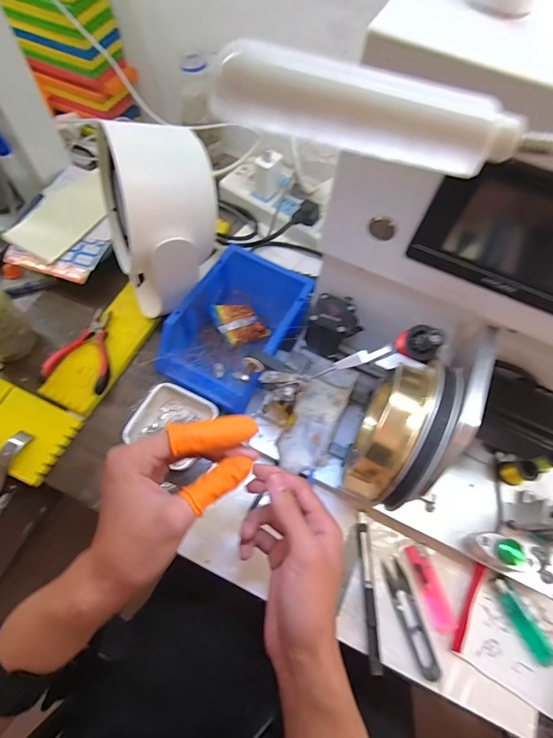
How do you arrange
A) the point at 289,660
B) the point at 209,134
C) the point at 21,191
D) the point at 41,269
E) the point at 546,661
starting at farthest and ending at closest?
1. the point at 209,134
2. the point at 21,191
3. the point at 41,269
4. the point at 546,661
5. the point at 289,660

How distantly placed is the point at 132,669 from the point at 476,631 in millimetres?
379

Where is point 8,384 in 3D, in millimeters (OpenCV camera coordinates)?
(-321, 19, 441)

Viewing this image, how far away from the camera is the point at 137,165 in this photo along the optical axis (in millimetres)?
335

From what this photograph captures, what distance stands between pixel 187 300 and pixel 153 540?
27.0 centimetres

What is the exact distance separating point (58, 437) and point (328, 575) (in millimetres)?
326

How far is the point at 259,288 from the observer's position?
0.506 metres

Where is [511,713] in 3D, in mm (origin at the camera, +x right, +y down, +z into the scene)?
(217, 319, 341)

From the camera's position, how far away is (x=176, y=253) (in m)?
0.391

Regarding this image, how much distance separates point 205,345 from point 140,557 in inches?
10.68

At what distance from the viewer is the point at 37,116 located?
48.9 cm

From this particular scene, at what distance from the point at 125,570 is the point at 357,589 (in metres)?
0.252

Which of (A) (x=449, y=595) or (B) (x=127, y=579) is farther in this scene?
(A) (x=449, y=595)

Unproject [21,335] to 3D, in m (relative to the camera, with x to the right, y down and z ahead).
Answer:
(-0.310, -0.041, 0.448)

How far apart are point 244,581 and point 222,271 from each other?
35.1cm

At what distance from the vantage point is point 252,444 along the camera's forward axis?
0.416 meters

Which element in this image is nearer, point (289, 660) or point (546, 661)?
point (289, 660)

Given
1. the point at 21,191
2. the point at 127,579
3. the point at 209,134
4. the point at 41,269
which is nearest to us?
the point at 127,579

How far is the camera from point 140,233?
0.356 m

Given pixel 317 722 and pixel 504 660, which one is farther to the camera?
pixel 504 660

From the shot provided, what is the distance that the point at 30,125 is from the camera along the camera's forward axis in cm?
48.3

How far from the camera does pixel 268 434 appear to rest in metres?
0.420

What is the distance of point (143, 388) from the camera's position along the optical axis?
17.94 inches
